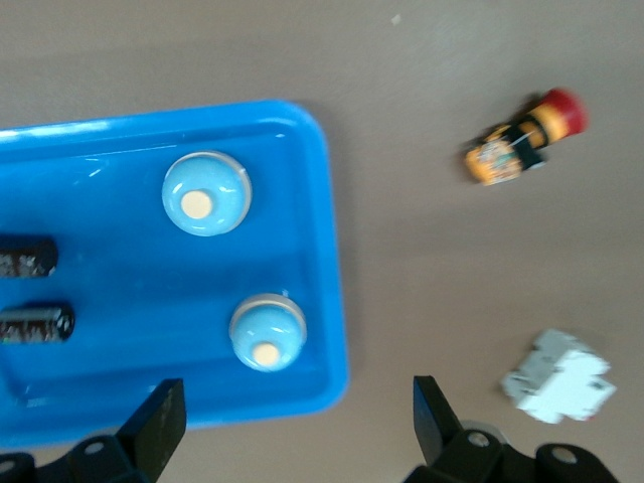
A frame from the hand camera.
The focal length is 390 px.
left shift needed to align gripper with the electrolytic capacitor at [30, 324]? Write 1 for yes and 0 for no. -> 1
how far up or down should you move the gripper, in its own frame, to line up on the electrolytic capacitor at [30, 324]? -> down by 2.1 centimeters
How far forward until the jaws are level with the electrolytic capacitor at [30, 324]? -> 14.2 centimeters
